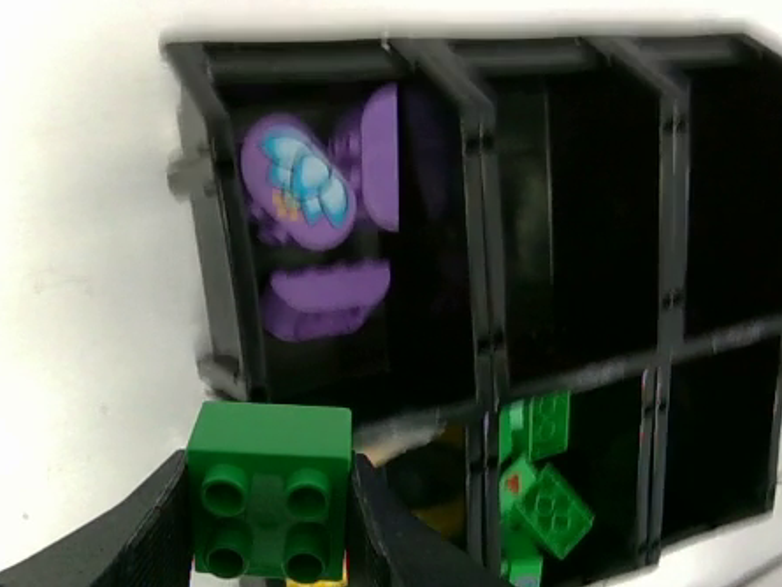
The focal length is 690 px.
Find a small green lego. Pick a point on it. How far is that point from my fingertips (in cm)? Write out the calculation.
Where the fingertips would meet: at (270, 462), depth ≈ 14.9 cm
Small green lego: at (267, 464), depth ≈ 12.8 cm
Forward = object depth − fingertip depth = 12.8 − 14.9 = -2.1 cm
Right of the fingertips ≈ 0.0 cm
Down from the fingertips ≈ -0.2 cm
Total distance = √(forward² + right² + down²) = √((-2.1)² + 0.0² + (-0.2)²) = 2.1 cm
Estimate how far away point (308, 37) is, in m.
0.333
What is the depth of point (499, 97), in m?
0.385
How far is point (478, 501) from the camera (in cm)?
34.3
